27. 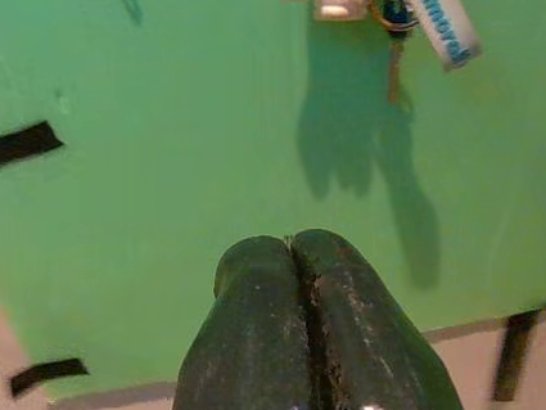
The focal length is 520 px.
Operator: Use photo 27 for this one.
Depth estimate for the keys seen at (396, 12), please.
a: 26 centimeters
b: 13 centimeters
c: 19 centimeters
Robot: c: 19 centimeters
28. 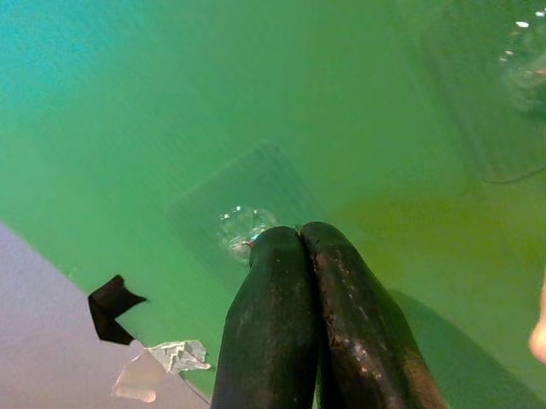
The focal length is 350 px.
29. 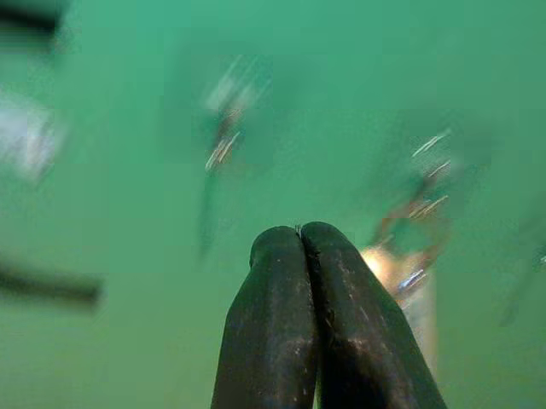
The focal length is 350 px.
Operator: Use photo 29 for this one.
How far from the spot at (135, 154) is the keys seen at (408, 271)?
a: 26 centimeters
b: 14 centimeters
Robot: b: 14 centimeters
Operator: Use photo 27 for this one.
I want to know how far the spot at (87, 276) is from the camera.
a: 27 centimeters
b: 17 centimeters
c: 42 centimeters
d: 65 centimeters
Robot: a: 27 centimeters
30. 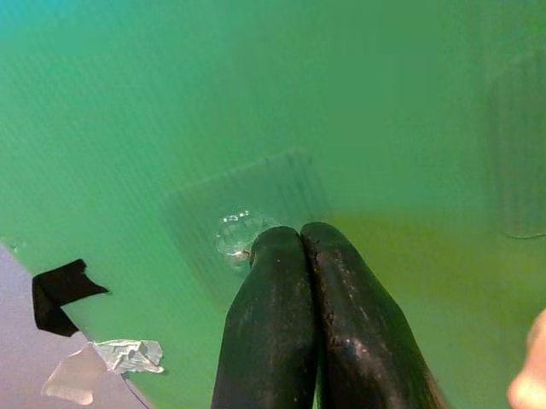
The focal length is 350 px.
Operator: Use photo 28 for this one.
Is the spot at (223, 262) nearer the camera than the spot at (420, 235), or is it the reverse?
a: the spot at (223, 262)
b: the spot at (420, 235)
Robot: b: the spot at (420, 235)
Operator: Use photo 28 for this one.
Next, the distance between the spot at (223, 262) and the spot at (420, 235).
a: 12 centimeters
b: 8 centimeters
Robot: b: 8 centimeters
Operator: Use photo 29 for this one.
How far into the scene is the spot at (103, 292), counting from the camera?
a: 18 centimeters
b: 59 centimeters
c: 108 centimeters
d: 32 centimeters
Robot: a: 18 centimeters
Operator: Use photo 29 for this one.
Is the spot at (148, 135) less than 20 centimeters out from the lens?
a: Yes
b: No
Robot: a: Yes
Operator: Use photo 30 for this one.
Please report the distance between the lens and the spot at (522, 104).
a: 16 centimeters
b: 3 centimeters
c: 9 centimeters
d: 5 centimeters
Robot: c: 9 centimeters
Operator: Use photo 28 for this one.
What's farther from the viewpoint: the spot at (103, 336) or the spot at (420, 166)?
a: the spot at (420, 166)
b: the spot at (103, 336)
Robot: b: the spot at (103, 336)
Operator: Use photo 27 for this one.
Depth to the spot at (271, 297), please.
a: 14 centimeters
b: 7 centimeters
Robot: b: 7 centimeters
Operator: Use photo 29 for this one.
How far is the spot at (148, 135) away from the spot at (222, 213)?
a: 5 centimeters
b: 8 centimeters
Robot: a: 5 centimeters
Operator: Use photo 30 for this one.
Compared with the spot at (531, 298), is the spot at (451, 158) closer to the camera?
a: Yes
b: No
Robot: a: Yes
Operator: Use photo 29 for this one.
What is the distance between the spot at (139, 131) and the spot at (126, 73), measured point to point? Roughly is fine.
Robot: 2 centimeters.
